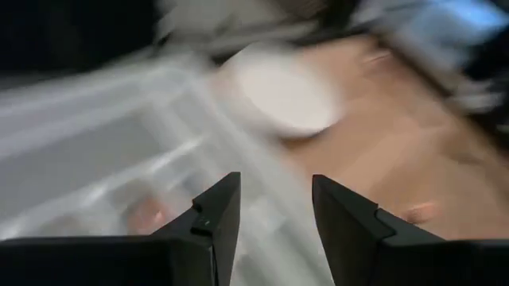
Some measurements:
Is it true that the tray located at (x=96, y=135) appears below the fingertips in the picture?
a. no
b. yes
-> a. no
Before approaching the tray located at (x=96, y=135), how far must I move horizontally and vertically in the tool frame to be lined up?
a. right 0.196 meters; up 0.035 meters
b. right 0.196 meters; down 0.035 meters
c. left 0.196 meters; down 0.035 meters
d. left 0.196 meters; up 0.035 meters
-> c. left 0.196 meters; down 0.035 meters
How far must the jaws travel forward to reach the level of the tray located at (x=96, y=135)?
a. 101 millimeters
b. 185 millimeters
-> b. 185 millimeters
